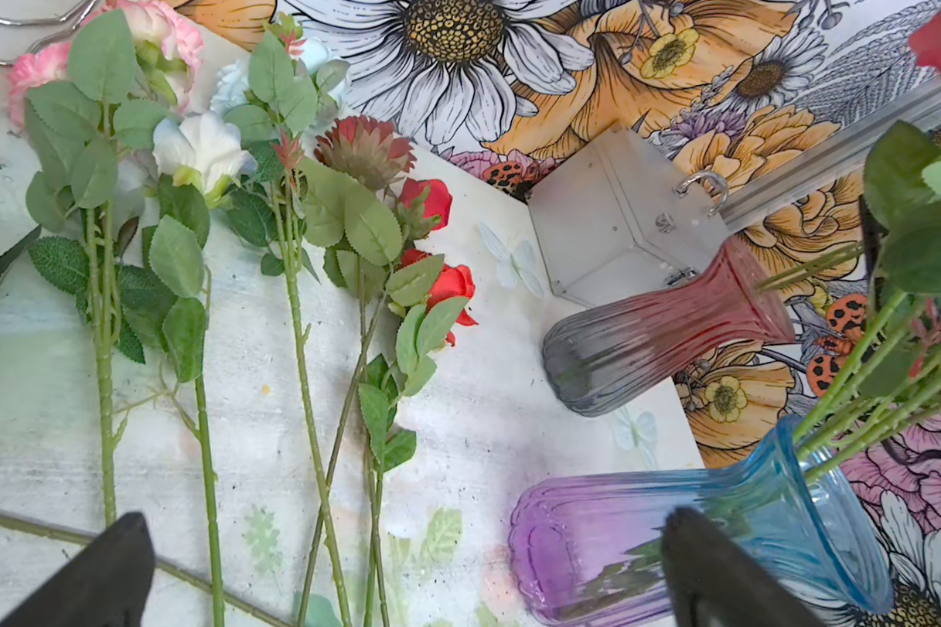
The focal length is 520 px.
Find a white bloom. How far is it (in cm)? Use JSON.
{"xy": [202, 151], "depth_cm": 34.2}
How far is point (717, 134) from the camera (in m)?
0.706
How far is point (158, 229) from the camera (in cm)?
29.2
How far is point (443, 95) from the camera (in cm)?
59.7
